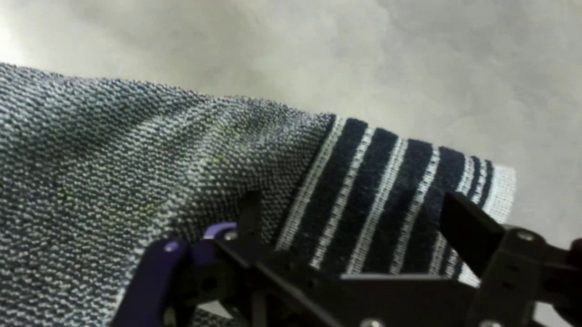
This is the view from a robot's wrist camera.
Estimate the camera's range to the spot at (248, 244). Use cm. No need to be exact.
11 centimetres
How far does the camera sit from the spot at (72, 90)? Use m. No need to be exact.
0.16 metres
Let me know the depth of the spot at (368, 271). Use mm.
160 millimetres
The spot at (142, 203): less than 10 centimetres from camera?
No
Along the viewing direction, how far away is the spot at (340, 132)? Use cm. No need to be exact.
18 centimetres
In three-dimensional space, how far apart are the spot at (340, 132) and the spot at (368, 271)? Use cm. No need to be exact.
7 centimetres
